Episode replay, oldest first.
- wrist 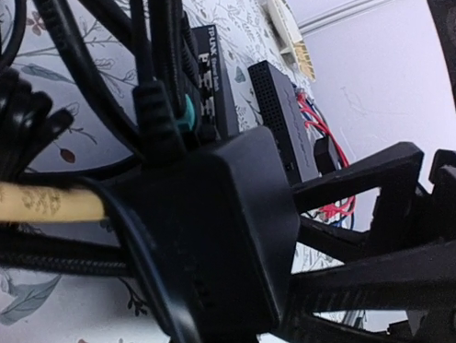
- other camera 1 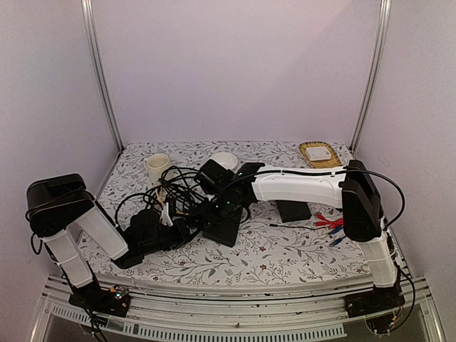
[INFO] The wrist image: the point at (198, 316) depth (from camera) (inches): 3
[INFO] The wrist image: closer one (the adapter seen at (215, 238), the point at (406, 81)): adapter seen at (215, 238)
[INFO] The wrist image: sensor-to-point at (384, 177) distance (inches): 5
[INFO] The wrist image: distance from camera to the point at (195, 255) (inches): 3
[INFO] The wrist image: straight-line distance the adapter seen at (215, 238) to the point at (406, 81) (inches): 32
